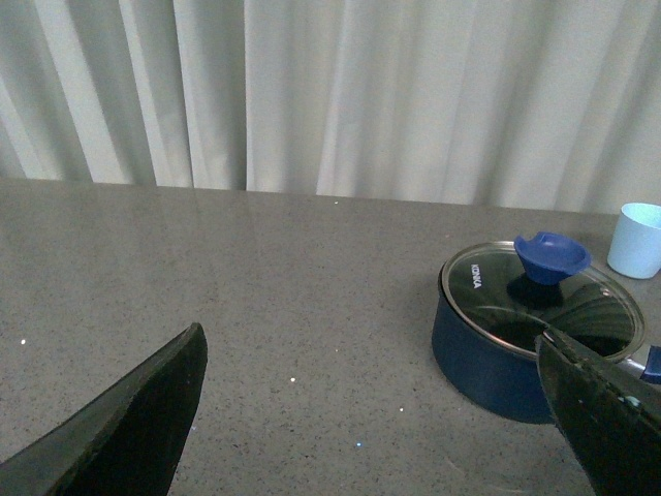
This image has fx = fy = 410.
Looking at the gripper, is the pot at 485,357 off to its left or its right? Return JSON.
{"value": "right"}
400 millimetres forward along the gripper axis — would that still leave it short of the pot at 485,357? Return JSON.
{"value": false}
